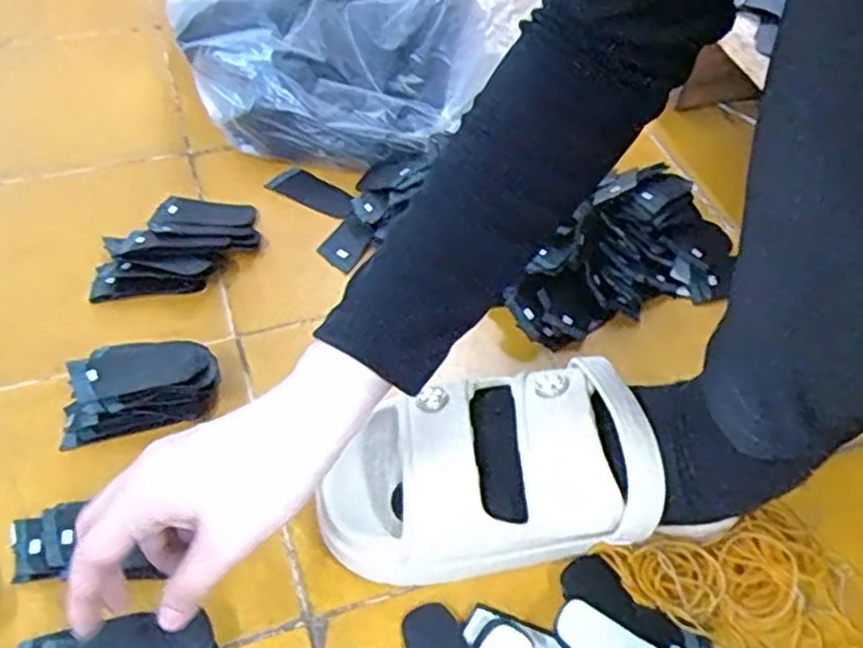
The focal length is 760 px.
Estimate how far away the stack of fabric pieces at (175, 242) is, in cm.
56.3
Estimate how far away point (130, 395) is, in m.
0.47
